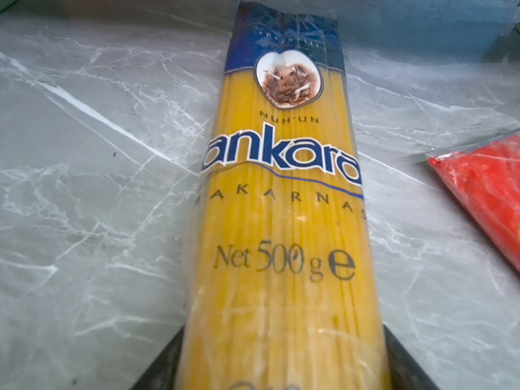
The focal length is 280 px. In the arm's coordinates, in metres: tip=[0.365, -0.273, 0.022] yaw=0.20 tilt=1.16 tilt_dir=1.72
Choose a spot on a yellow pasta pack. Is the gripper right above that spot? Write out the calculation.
Yellow pasta pack: at (284, 367)
Spot straight below the gripper: (281, 343)
Offset right in the image ≈ -0.002 m
Offset up in the image ≈ -0.011 m
Image right, in the arm's axes = (cos(yaw), sin(yaw)) = (cos(0.20), sin(0.20)) = (0.980, 0.199)
Image up, in the arm's axes = (-sin(yaw), cos(yaw)) = (-0.199, 0.980)
Move = offset right × image right + offset up × image up = -0.002 × (0.980, 0.199) + (-0.011) × (-0.199, 0.980) = (0.000, -0.011) m
New position = tip + move = (0.365, -0.273) + (0.000, -0.011) = (0.365, -0.284) m
Length of the move = √(0.000² + (-0.011)²) = 0.011 m
Lined up (within 0.02 m)? 0.011 < 0.02, so yes
